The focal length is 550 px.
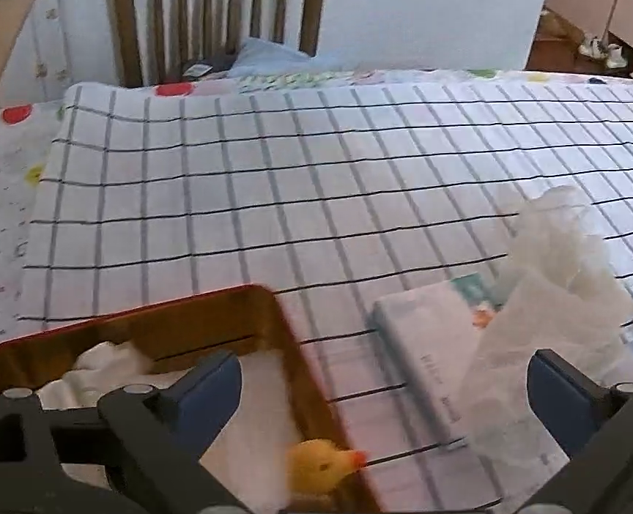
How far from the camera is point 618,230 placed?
0.470 meters

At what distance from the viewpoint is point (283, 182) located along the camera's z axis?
48.6 centimetres

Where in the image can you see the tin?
[301, 369]

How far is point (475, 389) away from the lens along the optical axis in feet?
1.060

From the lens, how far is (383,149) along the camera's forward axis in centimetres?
53.0

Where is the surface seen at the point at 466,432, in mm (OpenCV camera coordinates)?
(86, 105, 305)

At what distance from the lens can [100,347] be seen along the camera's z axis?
28.1 cm

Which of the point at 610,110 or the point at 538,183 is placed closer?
the point at 538,183

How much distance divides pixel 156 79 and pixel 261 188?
85.0 centimetres

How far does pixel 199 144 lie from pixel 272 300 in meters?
0.253

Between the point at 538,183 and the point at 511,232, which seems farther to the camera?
the point at 538,183

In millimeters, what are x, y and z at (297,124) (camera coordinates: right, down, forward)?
(-20, -134, 548)

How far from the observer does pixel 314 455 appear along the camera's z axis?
0.244 meters

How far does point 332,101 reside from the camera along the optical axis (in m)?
0.586

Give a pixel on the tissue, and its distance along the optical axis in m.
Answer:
(545, 295), 0.358 m

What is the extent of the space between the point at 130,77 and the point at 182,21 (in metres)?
0.175

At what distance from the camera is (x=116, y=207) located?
44.8cm

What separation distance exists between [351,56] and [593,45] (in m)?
1.879

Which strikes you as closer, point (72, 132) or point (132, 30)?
point (72, 132)
